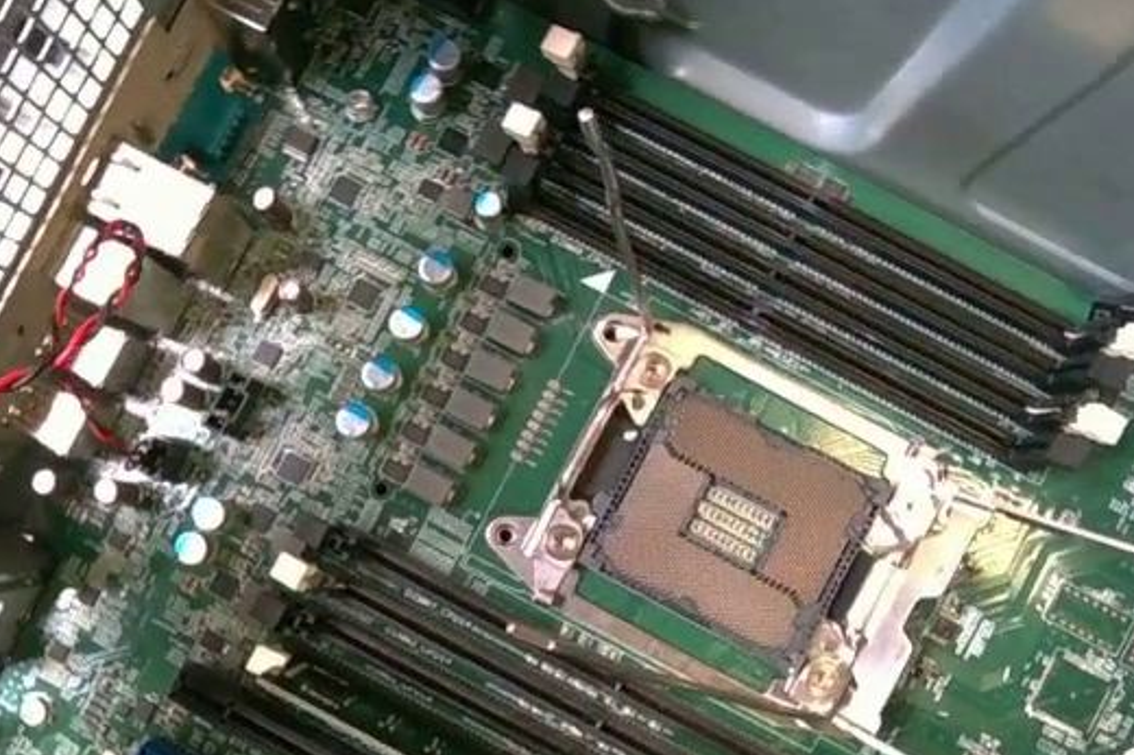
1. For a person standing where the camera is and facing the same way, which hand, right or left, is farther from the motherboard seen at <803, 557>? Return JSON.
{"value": "left"}
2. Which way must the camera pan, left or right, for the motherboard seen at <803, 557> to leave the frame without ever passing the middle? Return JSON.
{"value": "left"}
